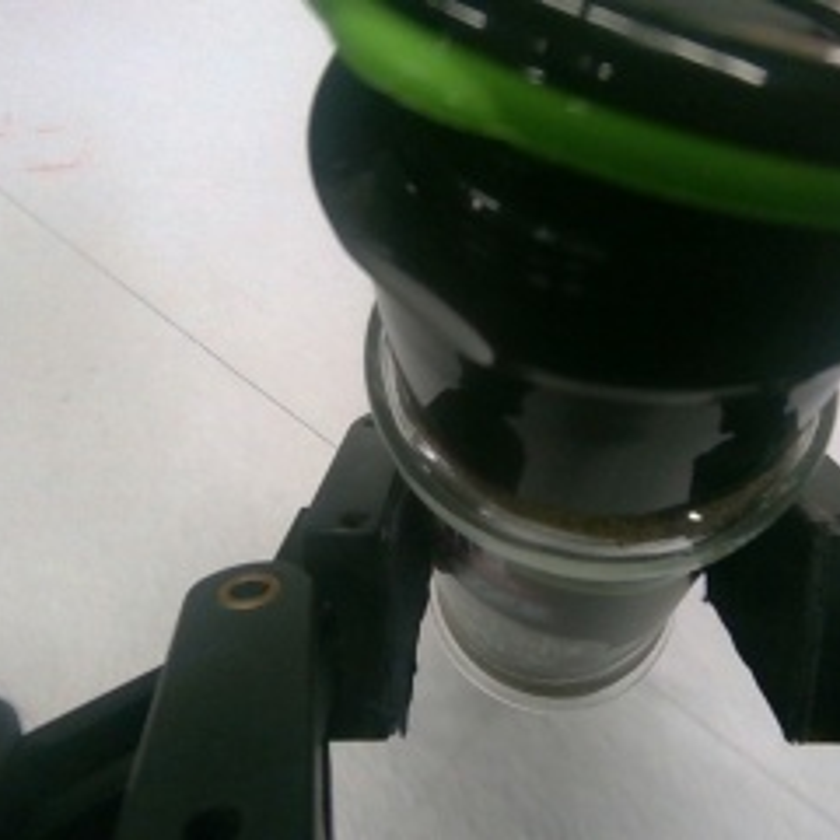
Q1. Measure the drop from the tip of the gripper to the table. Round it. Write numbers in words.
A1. seven centimetres

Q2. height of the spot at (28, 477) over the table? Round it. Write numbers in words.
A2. zero centimetres

